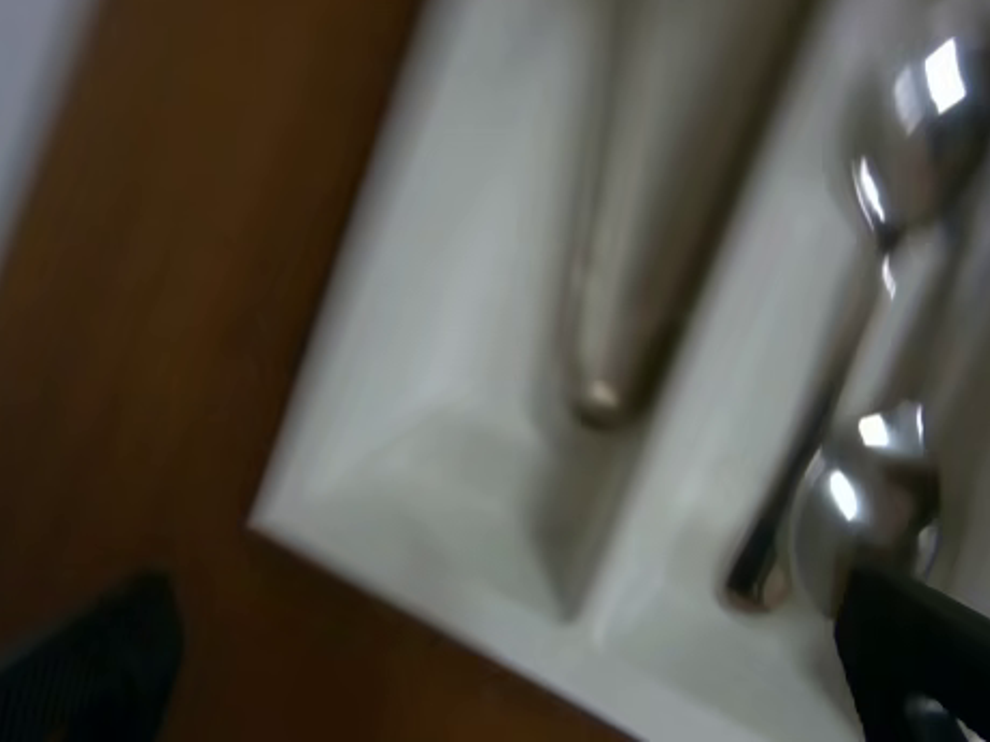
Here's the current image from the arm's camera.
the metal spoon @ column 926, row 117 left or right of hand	right
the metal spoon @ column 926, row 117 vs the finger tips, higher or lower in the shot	higher
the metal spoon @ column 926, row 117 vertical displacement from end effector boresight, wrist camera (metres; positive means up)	+0.044
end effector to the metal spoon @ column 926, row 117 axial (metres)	0.156
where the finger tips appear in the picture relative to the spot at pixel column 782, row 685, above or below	above
